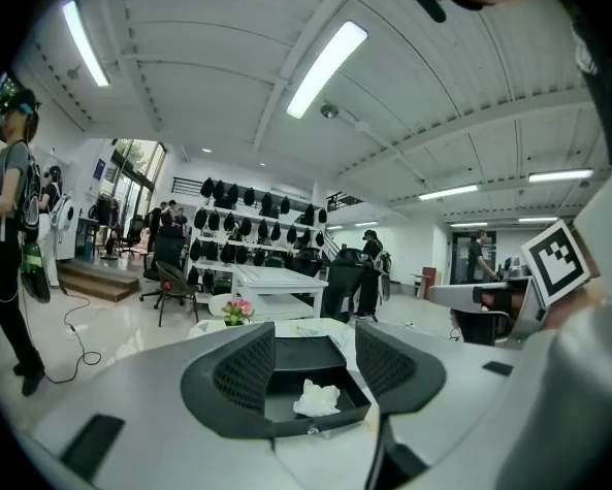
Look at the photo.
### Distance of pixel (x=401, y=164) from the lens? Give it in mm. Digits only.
2400

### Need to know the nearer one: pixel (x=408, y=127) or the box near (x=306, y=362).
box near (x=306, y=362)

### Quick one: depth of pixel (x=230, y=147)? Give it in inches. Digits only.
98.2

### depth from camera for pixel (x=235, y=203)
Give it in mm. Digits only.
2173

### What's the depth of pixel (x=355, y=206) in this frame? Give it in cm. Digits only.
501.0

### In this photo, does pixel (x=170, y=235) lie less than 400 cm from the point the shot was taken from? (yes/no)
Yes.

